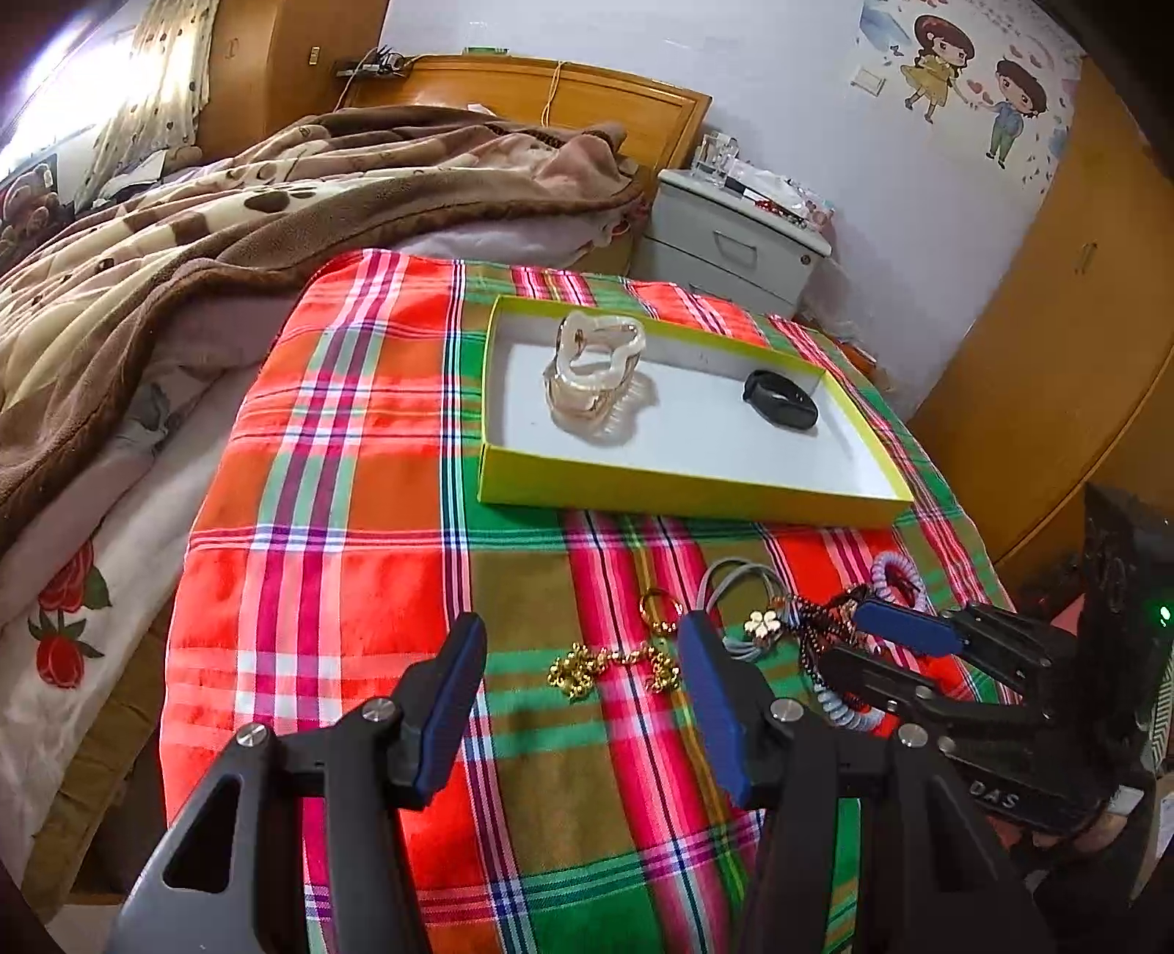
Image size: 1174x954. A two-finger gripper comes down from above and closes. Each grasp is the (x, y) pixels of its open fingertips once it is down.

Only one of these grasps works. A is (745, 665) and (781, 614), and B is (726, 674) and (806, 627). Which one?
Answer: A

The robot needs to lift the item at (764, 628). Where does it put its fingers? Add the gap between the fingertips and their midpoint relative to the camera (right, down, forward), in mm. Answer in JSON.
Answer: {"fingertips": [[716, 660], [792, 607]], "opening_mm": 57, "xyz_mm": [81, 58, 188]}

